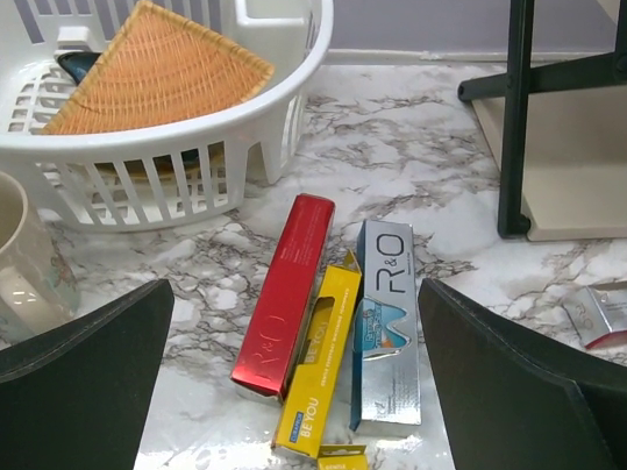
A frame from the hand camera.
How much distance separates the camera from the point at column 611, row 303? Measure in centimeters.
Somewhere near 41.5 centimeters.
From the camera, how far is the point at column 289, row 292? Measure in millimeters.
Depth: 388 millimeters.
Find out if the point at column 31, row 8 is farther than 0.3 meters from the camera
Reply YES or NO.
YES
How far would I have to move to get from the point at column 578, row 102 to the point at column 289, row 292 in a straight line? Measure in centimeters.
The distance is about 47.2 centimeters.
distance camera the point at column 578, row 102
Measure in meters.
The camera is 0.589 meters from the point at column 578, row 102.
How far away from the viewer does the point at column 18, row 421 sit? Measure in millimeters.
Its depth is about 73 millimeters.
